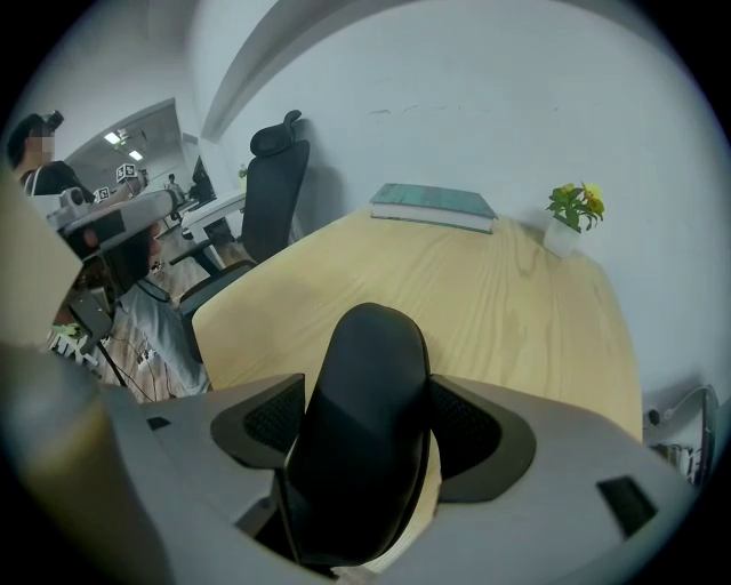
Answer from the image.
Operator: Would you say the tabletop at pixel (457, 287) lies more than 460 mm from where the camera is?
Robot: No.
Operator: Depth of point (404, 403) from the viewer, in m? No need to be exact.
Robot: 0.09
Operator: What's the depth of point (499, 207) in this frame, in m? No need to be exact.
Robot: 0.36
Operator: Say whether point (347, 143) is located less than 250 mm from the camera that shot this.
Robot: No.
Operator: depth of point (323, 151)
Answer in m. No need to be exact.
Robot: 0.61
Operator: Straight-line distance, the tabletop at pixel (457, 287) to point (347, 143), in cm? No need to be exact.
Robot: 66
